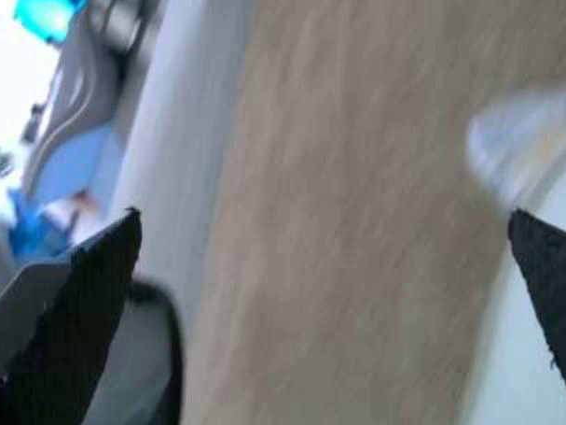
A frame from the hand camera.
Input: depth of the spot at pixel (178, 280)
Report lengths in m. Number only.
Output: 1.026
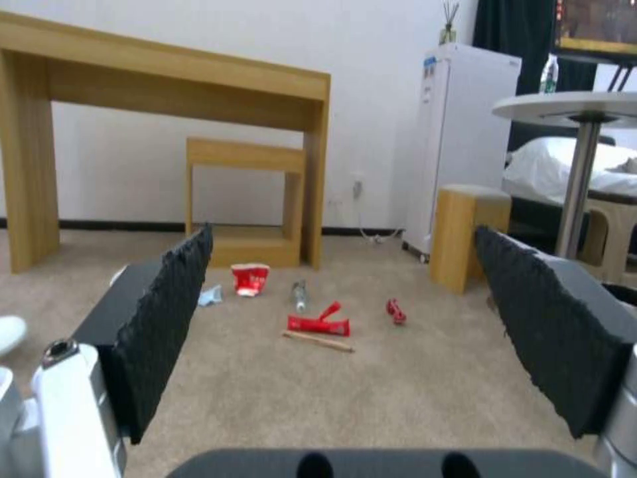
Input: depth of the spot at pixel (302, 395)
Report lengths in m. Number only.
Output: 0.859
